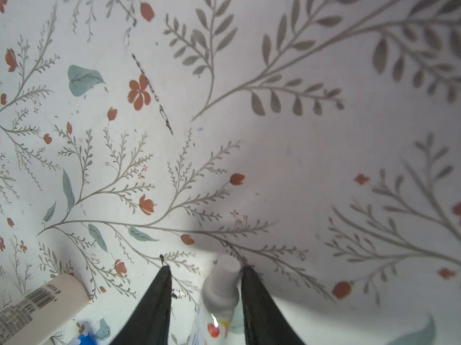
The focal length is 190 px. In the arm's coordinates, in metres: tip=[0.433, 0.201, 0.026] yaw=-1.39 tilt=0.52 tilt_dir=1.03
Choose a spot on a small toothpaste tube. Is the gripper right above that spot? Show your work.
Small toothpaste tube: at (221, 288)
Where the gripper would land: (211, 273)
Offset right in the image ≈ 0.005 m
Offset up in the image ≈ -0.005 m
Image right, in the arm's axes = (cos(yaw), sin(yaw)) = (cos(-1.39), sin(-1.39)) = (0.180, -0.984)
Image up, in the arm's axes = (-sin(yaw), cos(yaw)) = (0.984, 0.180)
Move = offset right × image right + offset up × image up = 0.005 × (0.180, -0.984) + (-0.005) × (0.984, 0.180) = (-0.004, -0.006) m
Target = tip + move = (0.433, 0.201) + (-0.004, -0.006) = (0.429, 0.195) m
Length of the move = √((-0.004)² + (-0.006)²) = 0.007 m
Lined up (within 0.02 m)? 0.007 < 0.02, so yes
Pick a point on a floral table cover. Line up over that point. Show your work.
Floral table cover: at (291, 149)
Where the gripper would land: (211, 273)
Offset right in the image ≈ 0.034 m
Offset up in the image ≈ 0.060 m
Image right, in the arm's axes = (cos(yaw), sin(yaw)) = (cos(-1.39), sin(-1.39)) = (0.180, -0.984)
Image up, in the arm's axes = (-sin(yaw), cos(yaw)) = (0.984, 0.180)
Move = offset right × image right + offset up × image up = 0.034 × (0.180, -0.984) + 0.060 × (0.984, 0.180) = (0.065, -0.023) m
Target = tip + move = (0.433, 0.201) + (0.065, -0.023) = (0.498, 0.178) m
Length of the move = √(0.065² + (-0.023)²) = 0.069 m
Already lined up (within 0.02 m)? 0.069 ≥ 0.02, so no
